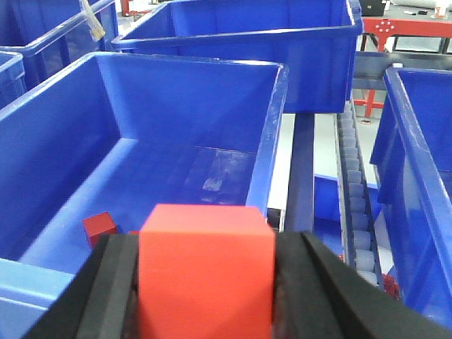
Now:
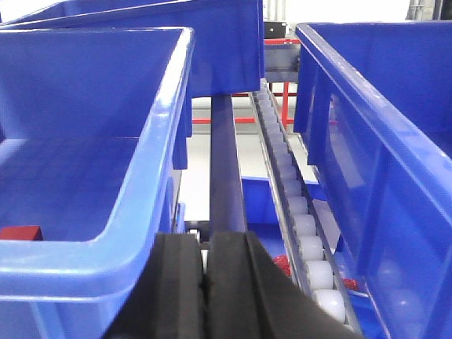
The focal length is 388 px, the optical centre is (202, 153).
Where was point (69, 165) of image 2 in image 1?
[171, 171]
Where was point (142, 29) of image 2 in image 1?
[244, 62]
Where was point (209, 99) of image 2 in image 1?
[293, 114]
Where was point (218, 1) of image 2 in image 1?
[314, 33]
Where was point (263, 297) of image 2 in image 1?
on the gripper
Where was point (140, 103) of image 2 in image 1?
[233, 123]
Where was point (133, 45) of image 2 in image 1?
[234, 76]
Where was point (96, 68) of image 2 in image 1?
[200, 91]
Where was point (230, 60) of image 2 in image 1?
[318, 84]
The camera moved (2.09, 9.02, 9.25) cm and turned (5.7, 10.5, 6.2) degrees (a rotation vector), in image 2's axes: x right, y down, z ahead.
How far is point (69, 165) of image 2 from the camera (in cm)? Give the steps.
In image 1: (171, 171)
Lens distortion: small
Without the rotation = (171, 171) rotated by (-5.7, -10.5, -6.2) degrees = (101, 219)
Shift in y = 219 - 165 = 54 px
Pixels from centre = 219 - 153 = 66 px
Depth = (focal length * move down - pixels from centre * move ahead) / shift = (388 * 9.02 - 66 * 9.25) / 54 = (3499.76 - 610.5) / 54 = 2889.26 / 54 = 53.5 cm
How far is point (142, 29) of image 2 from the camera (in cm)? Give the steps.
In image 1: (244, 62)
Lens distortion: small
Without the rotation = (244, 62) rotated by (-5.7, -10.5, -6.2) degrees = (165, 102)
Shift in y = 102 - 29 = 73 px
Pixels from centre = 102 - 153 = -51 px
Depth = (focal length * move down - pixels from centre * move ahead) / shift = (388 * 9.02 - (-51) * 9.25) / 73 = (3499.76 - (-471.75)) / 73 = 3971.51 / 73 = 54.4 cm
